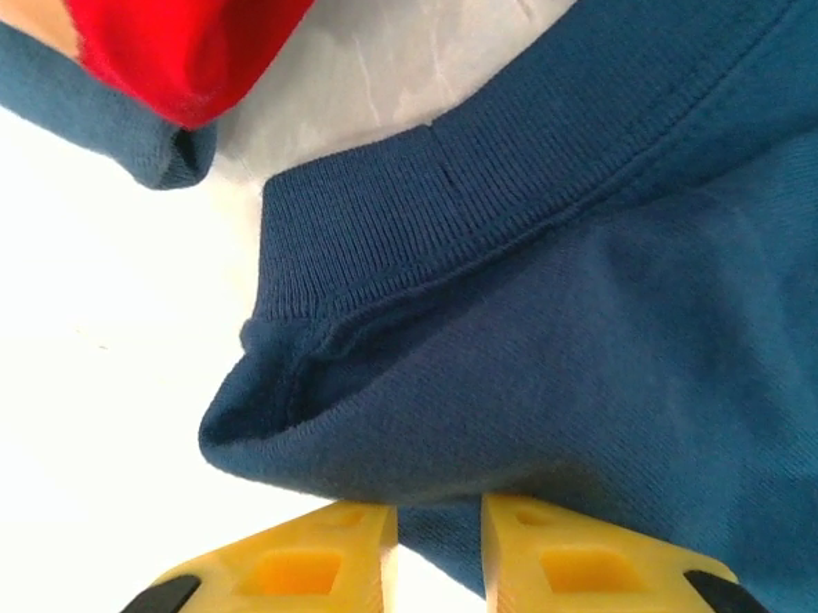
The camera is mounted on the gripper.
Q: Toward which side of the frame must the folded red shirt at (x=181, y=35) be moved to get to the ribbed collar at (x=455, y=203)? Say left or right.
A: Right
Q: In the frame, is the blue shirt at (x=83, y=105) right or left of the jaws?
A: Left
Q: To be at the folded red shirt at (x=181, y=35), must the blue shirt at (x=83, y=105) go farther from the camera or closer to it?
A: Closer
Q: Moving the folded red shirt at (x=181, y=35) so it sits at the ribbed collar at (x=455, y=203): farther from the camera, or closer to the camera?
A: Farther
